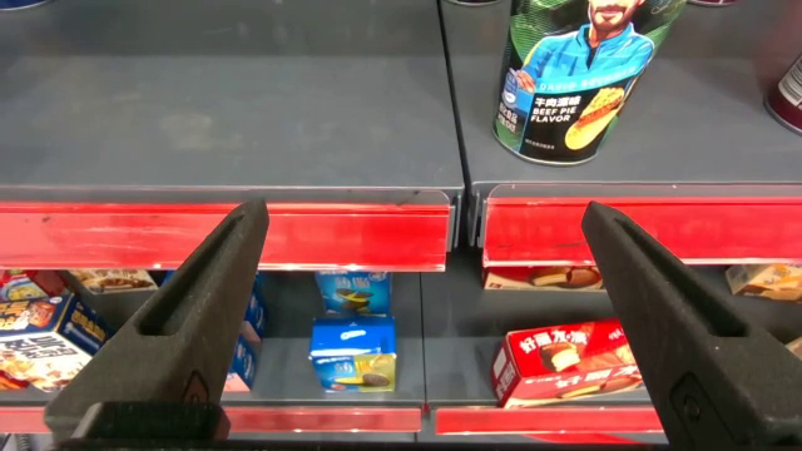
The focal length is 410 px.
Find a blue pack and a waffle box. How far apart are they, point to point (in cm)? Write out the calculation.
Blue pack: at (352, 346), depth: about 46.4 cm
Waffle box: at (567, 362), depth: about 47.1 cm
Gap in the image plane: about 24.7 cm
Depth gap = 47.1 - 46.4 = 0.7 cm
Total distance = sqrt(gap in the image plane^2 + depth gap^2) = sqrt(24.7^2 + 0.7^2) = 24.7 cm
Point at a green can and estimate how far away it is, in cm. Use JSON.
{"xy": [583, 43], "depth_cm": 18.5}
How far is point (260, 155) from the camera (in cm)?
24.4
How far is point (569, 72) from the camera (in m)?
0.196
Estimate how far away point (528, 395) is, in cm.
50.3
